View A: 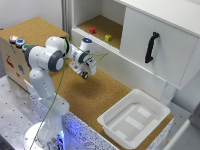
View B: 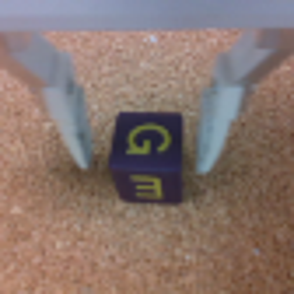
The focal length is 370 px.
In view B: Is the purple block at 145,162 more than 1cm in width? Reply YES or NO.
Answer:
YES
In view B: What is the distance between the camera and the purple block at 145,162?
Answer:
From the lens, the purple block at 145,162 is about 16.5cm away.
